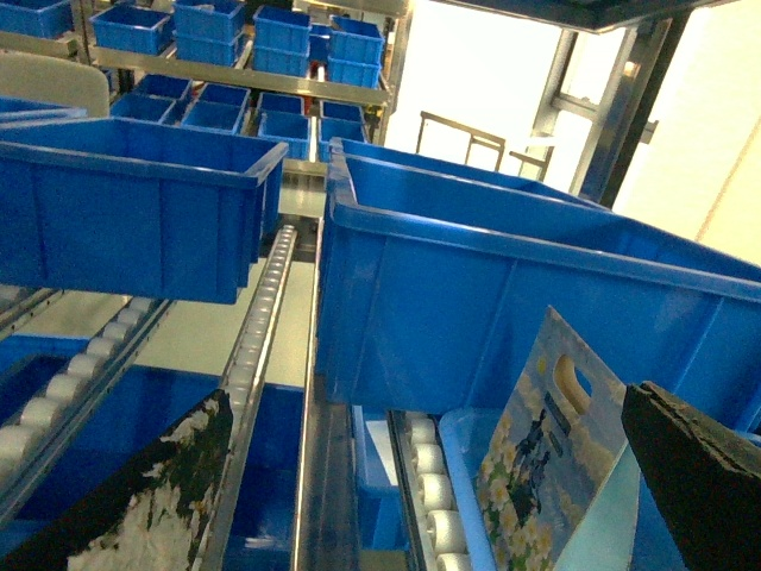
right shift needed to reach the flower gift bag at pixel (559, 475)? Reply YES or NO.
YES.
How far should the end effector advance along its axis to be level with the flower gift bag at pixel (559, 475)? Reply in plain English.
The approach-axis offset between the TCP and the flower gift bag at pixel (559, 475) is 10.4 cm.
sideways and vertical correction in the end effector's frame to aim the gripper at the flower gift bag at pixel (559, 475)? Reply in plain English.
The sideways and vertical offset from the gripper's axis to the flower gift bag at pixel (559, 475) is 8.7 cm right and 15.4 cm down.
